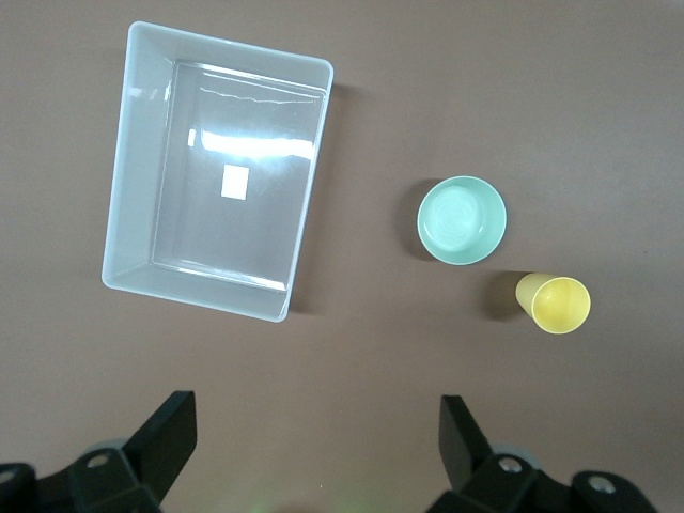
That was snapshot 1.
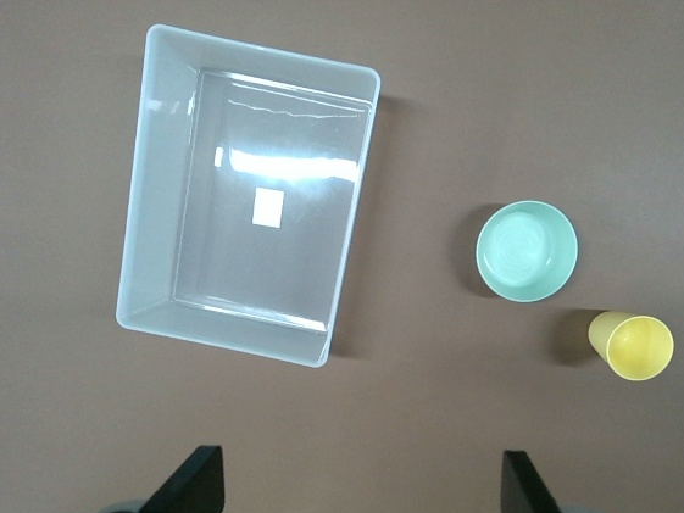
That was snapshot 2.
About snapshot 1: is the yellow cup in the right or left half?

right

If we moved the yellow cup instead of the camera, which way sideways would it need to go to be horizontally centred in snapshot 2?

left

